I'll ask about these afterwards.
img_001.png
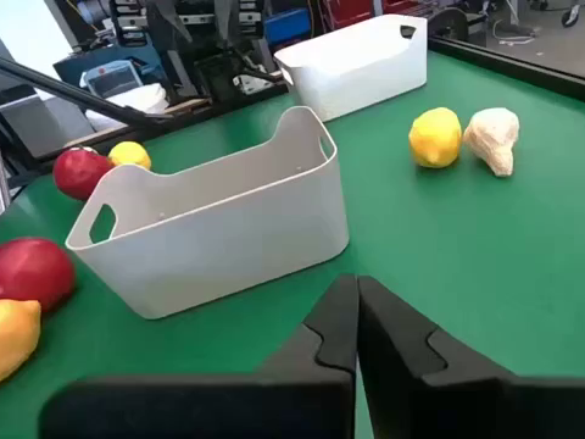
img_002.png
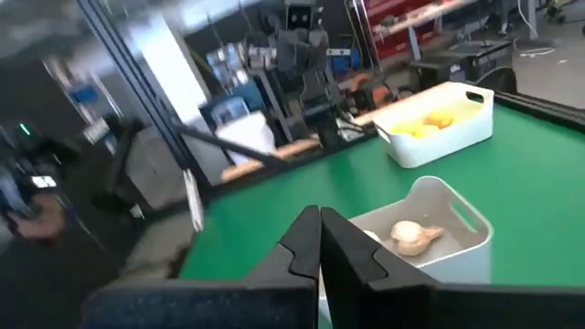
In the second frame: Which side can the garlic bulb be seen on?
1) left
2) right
2)
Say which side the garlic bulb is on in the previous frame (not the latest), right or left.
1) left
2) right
2)
